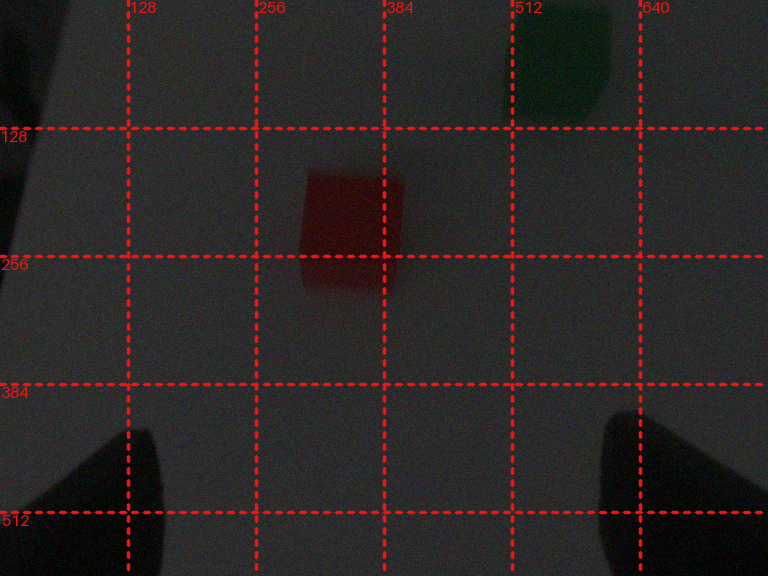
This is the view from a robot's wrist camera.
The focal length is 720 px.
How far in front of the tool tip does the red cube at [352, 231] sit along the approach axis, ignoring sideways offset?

23.6 centimetres.

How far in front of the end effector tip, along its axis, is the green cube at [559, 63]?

30.1 centimetres.

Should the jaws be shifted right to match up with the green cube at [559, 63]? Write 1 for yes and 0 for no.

1

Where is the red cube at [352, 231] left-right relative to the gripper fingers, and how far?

Left by 1.0 centimetres.

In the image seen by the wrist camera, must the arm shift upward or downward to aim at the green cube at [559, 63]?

Up.

